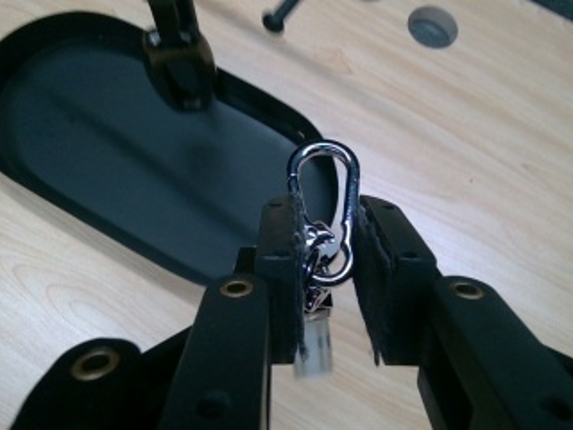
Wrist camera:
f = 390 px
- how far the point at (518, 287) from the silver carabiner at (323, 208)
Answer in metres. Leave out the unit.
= 0.171
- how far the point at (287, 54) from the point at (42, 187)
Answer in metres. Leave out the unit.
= 0.233
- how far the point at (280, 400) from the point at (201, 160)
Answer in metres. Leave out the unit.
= 0.193
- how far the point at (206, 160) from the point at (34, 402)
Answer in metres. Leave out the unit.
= 0.278
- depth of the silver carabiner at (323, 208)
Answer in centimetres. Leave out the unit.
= 31.6
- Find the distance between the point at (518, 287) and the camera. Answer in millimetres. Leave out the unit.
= 310
